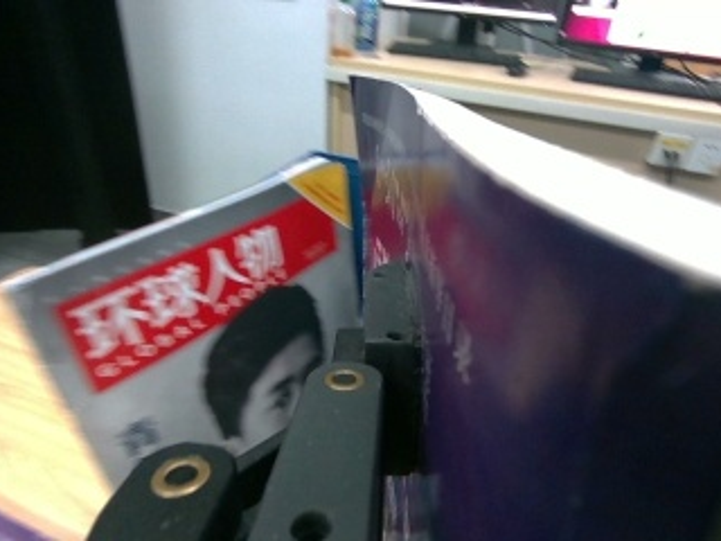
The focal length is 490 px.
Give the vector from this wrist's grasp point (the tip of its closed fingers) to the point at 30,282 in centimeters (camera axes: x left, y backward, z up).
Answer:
(15.6, -10.4, 0.1)

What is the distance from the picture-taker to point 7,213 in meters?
1.65

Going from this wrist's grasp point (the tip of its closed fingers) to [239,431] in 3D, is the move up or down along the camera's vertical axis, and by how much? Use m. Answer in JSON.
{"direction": "down", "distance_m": 0.093}

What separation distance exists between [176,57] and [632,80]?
1.40m

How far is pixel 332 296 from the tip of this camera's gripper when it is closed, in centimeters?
25.7

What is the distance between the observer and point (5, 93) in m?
1.46

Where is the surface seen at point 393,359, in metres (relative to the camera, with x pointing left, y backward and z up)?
(-0.006, -0.092, -0.017)

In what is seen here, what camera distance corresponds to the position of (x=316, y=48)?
143.3cm

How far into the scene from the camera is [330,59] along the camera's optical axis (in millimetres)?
1448

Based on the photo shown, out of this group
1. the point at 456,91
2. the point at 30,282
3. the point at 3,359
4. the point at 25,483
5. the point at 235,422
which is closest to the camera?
the point at 30,282

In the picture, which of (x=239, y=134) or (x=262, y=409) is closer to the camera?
(x=262, y=409)

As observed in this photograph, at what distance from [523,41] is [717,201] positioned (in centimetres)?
85.0

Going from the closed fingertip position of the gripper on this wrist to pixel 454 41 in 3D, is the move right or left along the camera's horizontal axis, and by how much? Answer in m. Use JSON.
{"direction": "right", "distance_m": 0.322}

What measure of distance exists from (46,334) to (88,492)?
0.883 ft

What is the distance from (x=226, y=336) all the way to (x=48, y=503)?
10.42 inches

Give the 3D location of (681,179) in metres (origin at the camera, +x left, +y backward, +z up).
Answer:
(-0.846, -1.240, 0.240)

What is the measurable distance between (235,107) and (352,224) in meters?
1.41

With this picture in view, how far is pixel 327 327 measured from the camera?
36.6cm

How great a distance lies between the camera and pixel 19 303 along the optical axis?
215 mm

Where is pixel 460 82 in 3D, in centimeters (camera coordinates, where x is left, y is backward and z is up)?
(-27.6, -132.4, 51.5)

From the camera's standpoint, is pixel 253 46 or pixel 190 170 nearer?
pixel 253 46

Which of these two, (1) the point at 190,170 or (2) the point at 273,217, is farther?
(1) the point at 190,170

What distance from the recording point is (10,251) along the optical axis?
5.662 ft

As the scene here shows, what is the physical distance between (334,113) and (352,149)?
0.407 feet

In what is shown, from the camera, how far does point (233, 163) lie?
5.672ft

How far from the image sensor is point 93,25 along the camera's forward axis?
136.5cm

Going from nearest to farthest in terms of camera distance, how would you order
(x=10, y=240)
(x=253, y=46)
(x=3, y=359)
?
1. (x=3, y=359)
2. (x=253, y=46)
3. (x=10, y=240)
